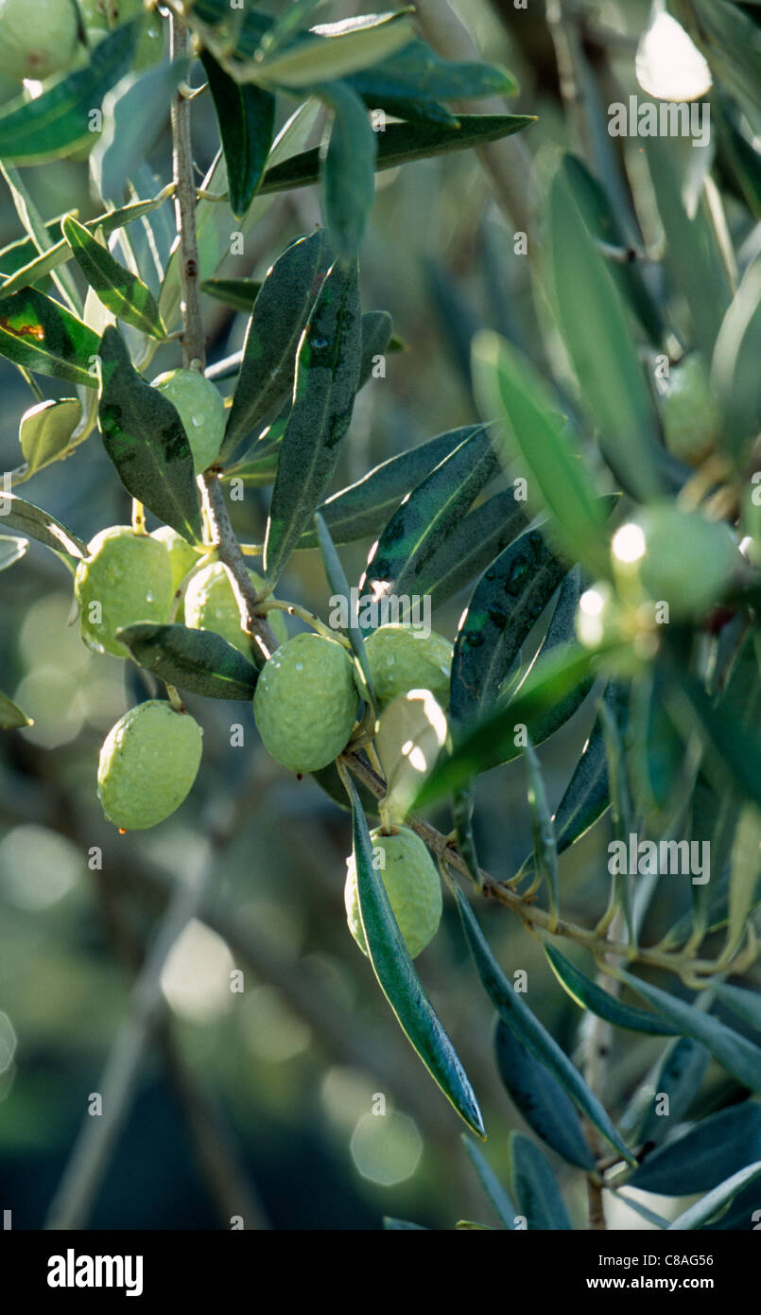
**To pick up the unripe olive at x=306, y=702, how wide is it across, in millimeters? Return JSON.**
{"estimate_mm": 16}

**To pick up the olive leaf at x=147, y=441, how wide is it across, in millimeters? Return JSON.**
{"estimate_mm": 13}

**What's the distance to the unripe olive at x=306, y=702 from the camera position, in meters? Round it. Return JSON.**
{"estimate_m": 0.29}

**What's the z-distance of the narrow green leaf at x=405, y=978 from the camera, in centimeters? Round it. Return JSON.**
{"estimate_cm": 29}

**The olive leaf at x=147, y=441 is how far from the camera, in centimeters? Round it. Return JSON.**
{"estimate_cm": 30}

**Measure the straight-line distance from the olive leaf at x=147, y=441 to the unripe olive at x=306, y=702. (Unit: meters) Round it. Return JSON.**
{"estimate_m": 0.05}

